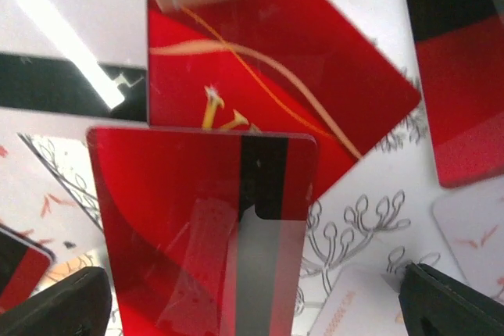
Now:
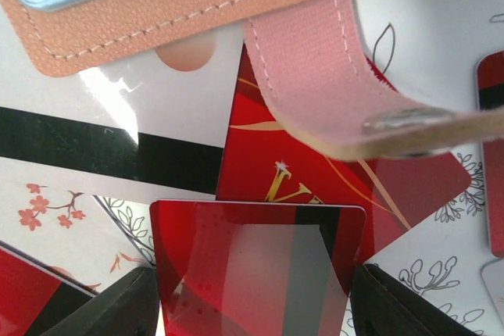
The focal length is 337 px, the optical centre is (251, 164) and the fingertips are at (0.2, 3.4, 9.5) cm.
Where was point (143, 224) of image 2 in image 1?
[67, 161]
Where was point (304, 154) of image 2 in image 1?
[235, 78]
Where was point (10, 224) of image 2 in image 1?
out of view
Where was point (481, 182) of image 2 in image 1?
[421, 103]
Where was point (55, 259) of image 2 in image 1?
out of view
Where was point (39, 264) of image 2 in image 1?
out of view
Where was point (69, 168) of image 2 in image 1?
out of view
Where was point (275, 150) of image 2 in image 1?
[203, 75]
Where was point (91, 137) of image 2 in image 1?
[8, 67]
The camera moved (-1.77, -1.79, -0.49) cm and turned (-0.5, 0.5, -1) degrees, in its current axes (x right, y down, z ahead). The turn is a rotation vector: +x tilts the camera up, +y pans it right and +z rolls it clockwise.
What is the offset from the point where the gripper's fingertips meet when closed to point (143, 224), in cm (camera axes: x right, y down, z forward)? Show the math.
Match in image 1: (67, 161)
Lens distortion: small
Without the rotation = (67, 161) rotated by (0.5, -0.5, 1) degrees = (63, 155)
Shift in x = 63 − 143 = -80 px
Pixels from centre = 63 − 251 = -188 px
Depth = (focal length × move right − pixels from centre × move ahead) ÷ shift = (337 × (-1.77) − (-188) × (-0.49)) ÷ (-80) = (-596.49 − 92.12) ÷ (-80) = -688.61 ÷ (-80) = 8.6 cm
Right of the camera = (x − centre x) × depth ÷ focal length = (143 − 251) × 8.6 ÷ 337 = -2.8 cm
Down from the camera = (y − centre y) × depth ÷ focal length = (224 − 164) × 8.6 ÷ 337 = 1.5 cm
Offset = (right, down, depth) − fingertips = (-2.8, 1.5, 8.6) − (0.2, 3.4, 9.5) = (-3.0, -1.9, -0.9) cm
Would the fingertips close on that exact spot? no
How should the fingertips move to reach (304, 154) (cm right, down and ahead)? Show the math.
Match in image 1: (235, 78)
Lens distortion: small
Without the rotation = (235, 78) rotated by (0.5, -0.5, 1) degrees = (234, 75)
Shift in y = 75 − 154 = -79 px
Pixels from centre = 75 − 164 = -89 px
Depth = (focal length × move down − pixels from centre × move ahead) ÷ shift = (337 × (-1.79) − (-89) × (-0.49)) ÷ (-79) = (-603.23 − 43.61) ÷ (-79) = -646.84 ÷ (-79) = 8.2 cm
Right of the camera = (x − centre x) × depth ÷ focal length = (304 − 251) × 8.2 ÷ 337 = 1.3 cm
Down from the camera = (y − centre y) × depth ÷ focal length = (154 − 164) × 8.2 ÷ 337 = -0.2 cm
Offset = (right, down, depth) − fingertips = (1.3, -0.2, 8.2) − (0.2, 3.4, 9.5) = (1.1, -3.6, -1.3) cm
Would the fingertips close on that exact spot? no
